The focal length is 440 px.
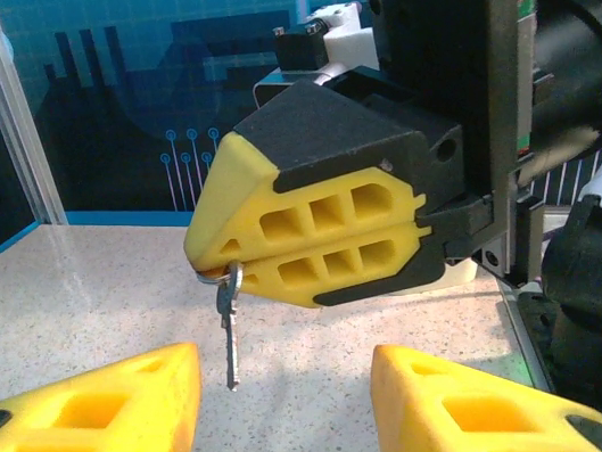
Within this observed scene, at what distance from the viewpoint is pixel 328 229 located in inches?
4.52

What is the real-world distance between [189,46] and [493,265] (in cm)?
58.9

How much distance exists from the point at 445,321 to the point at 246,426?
221 mm

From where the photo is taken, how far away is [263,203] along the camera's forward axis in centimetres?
10.8

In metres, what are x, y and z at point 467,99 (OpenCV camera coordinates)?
(0.040, -0.031, 0.108)

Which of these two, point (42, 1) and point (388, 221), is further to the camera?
point (42, 1)

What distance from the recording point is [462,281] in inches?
19.79

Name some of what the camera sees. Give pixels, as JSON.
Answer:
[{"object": "key", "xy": [231, 335]}]

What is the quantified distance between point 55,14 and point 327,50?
637 mm

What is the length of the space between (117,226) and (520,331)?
0.589 meters

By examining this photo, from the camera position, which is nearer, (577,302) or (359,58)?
(359,58)

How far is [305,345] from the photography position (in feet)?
1.449

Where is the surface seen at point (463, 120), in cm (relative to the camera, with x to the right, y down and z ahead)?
(4.1, -2.7, 11.3)

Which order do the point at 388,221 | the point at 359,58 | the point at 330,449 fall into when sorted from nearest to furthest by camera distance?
the point at 388,221, the point at 359,58, the point at 330,449

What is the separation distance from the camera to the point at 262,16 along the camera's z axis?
58.5 cm

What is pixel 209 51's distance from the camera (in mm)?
620

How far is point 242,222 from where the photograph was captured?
0.111m

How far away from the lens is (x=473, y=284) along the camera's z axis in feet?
1.651
